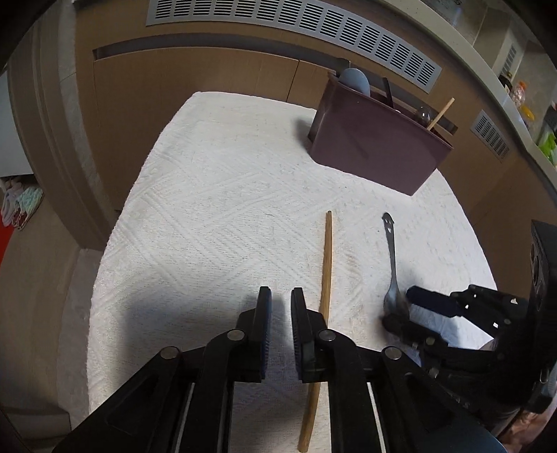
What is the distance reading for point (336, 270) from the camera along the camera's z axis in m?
0.17

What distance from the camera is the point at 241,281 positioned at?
147mm

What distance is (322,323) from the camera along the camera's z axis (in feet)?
0.28

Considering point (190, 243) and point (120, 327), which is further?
point (190, 243)

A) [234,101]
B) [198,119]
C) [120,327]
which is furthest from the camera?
[234,101]

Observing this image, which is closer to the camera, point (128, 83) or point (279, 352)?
point (279, 352)

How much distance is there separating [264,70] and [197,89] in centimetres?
13.5

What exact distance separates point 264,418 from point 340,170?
27.1 centimetres

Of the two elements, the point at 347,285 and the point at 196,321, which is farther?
the point at 347,285

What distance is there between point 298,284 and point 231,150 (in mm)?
165

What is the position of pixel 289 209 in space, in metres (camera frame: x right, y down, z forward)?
(0.010, -0.016, 0.200)

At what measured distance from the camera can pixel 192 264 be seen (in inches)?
5.67

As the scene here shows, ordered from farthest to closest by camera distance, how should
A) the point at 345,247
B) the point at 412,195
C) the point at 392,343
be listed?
the point at 412,195 > the point at 345,247 > the point at 392,343

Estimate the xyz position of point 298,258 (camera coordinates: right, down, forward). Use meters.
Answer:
(0.016, 0.025, 0.171)

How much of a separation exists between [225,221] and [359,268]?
0.12 metres

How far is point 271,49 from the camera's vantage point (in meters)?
0.30

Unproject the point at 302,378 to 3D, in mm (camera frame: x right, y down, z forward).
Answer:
(9, 55, 64)

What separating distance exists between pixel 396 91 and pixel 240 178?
0.41 meters

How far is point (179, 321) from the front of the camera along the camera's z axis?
118 mm

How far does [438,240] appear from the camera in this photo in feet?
0.80

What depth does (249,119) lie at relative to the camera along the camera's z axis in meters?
0.29

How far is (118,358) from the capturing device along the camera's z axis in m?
0.09

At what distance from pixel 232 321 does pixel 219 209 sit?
9.4 cm
